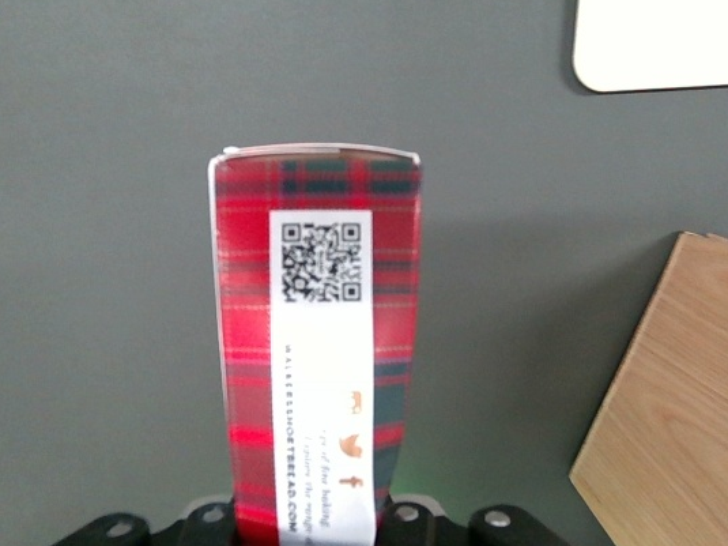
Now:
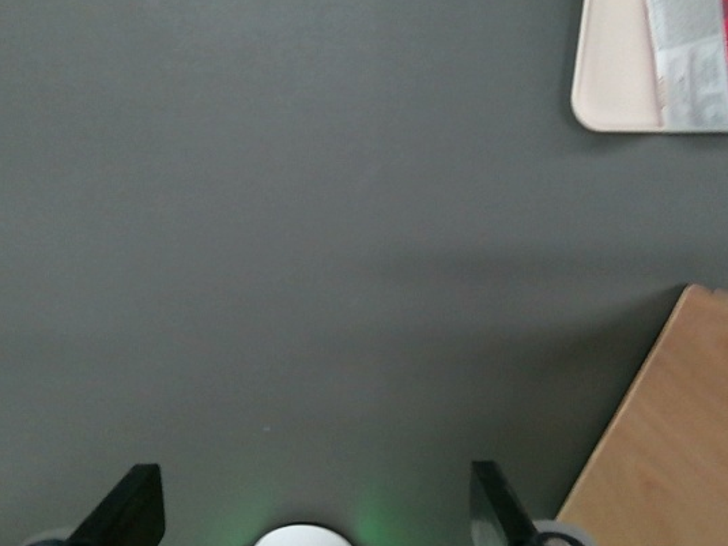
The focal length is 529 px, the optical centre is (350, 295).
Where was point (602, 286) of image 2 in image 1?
[605, 239]
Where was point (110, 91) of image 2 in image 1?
[116, 80]
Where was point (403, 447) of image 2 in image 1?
[427, 413]
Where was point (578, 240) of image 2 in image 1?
[583, 197]
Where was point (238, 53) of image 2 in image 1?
[248, 33]
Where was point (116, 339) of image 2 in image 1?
[133, 336]
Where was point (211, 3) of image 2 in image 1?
out of view
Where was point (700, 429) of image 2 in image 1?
[712, 360]
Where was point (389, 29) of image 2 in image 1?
[398, 2]
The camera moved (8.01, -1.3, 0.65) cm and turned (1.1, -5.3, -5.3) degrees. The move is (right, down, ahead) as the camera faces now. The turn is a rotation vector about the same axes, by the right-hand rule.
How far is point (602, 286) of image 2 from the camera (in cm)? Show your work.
Same point in image 1: (605, 239)
Lens distortion: small
Without the rotation = (605, 239) rotated by (-1.1, 5.3, 5.3) degrees = (672, 274)
Shift in x = 672 - 602 = 70 px
Pixels from centre = 672 - 350 = 322 px
Depth = (focal length × move right - pixels from centre × move ahead) / shift = (529 × 8.01 - 322 × 0.65) / 70 = (4237.29 - 209.3) / 70 = 4027.99 / 70 = 57.5 cm
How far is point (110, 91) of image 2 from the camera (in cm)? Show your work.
Same point in image 1: (116, 80)
Lens distortion: small
Without the rotation = (116, 80) rotated by (-1.1, 5.3, 5.3) degrees = (193, 81)
Shift in x = 193 - 110 = 83 px
Pixels from centre = 193 - 350 = -157 px
Depth = (focal length × move right - pixels from centre × move ahead) / shift = (529 × 8.01 - (-157) × 0.65) / 83 = (4237.29 - (-102.05)) / 83 = 4339.34 / 83 = 52.3 cm
